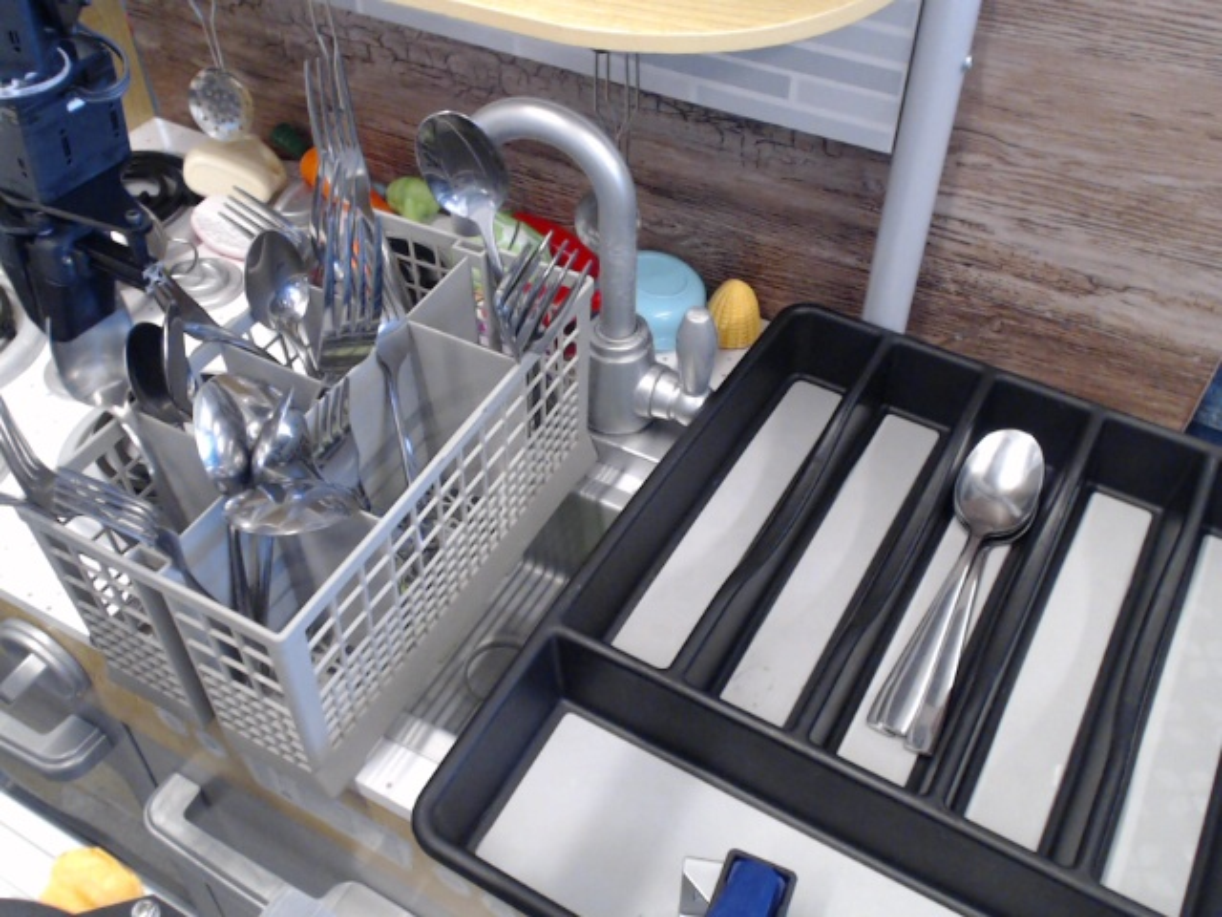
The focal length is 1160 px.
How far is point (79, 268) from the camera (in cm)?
43.4
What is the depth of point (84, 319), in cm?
46.1
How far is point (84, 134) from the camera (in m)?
0.42
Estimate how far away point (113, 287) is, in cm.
46.0
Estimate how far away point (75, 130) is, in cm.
41.3
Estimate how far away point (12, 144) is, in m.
0.40
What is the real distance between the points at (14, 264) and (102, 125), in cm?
6.5
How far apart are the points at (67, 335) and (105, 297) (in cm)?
2.2
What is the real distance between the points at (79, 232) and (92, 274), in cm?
3.1
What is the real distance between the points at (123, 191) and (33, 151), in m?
0.03
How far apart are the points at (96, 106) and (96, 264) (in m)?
0.06
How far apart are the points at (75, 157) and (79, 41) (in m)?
0.04
